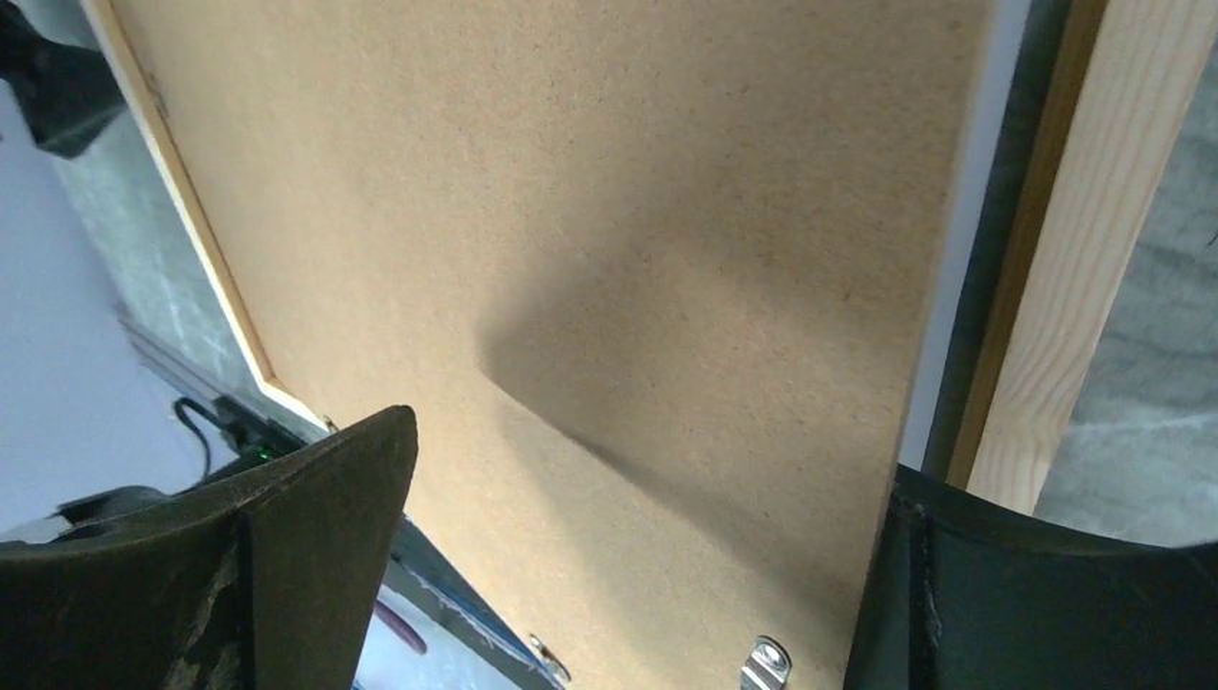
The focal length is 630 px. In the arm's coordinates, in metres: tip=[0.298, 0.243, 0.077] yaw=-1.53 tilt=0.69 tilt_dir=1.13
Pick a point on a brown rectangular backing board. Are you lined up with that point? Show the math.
Brown rectangular backing board: pixel (576, 212)
Spot straight below the gripper: (596, 420)
Offset right in the picture ~ 0.009 m, after correcting for the viewing angle (in raw pixels, the point is left of the landing spot)
Offset up in the picture ~ 0.059 m
Picture right, in the arm's axes = (cos(yaw), sin(yaw)) = (cos(-1.53), sin(-1.53)) = (0.041, -0.999)
Picture up, in the arm's axes = (-sin(yaw), cos(yaw)) = (0.999, 0.041)
Move = offset right * picture right + offset up * picture up = 0.009 * (0.041, -0.999) + 0.059 * (0.999, 0.041) = (0.059, -0.007) m
New position = tip + move = (0.298, 0.243) + (0.059, -0.007) = (0.357, 0.236) m
Length of the move = sqrt(0.059**2 + (-0.007)**2) = 0.059 m
Lined up (within 0.02 m)? 0.059 >= 0.02, so no
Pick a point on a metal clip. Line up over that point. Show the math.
Metal clip: pixel (763, 661)
Spot straight below the gripper: (596, 420)
Offset right in the picture ~ 0.055 m
Offset up in the picture ~ -0.021 m
Picture right, in the arm's axes = (cos(yaw), sin(yaw)) = (cos(-1.53), sin(-1.53)) = (0.041, -0.999)
Picture up, in the arm's axes = (-sin(yaw), cos(yaw)) = (0.999, 0.041)
Move = offset right * picture right + offset up * picture up = 0.055 * (0.041, -0.999) + (-0.021) * (0.999, 0.041) = (-0.019, -0.056) m
New position = tip + move = (0.298, 0.243) + (-0.019, -0.056) = (0.279, 0.187) m
Length of the move = sqrt((-0.019)**2 + (-0.056)**2) = 0.059 m
Lined up before moving (within 0.02 m)? 0.059 >= 0.02, so no
